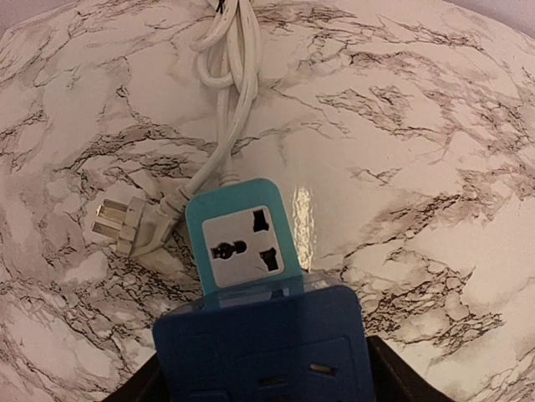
(1) Under the convention that brightness falls off with distance from the lens in a depth image, which object shows up more brightly, the matte dark blue cube socket or the teal power strip?
Solution: the matte dark blue cube socket
(2) Suppose a cable pulls the matte dark blue cube socket and the teal power strip toward the lens at the same speed. Does the matte dark blue cube socket arrive first?
Solution: yes
(3) If objects in the photo were listed from top to bottom, which of the matte dark blue cube socket or the teal power strip would come earlier?
Solution: the teal power strip
(4) A curtain is raised over the photo from its bottom edge. Which of the teal power strip or the matte dark blue cube socket gets covered first?
Solution: the matte dark blue cube socket
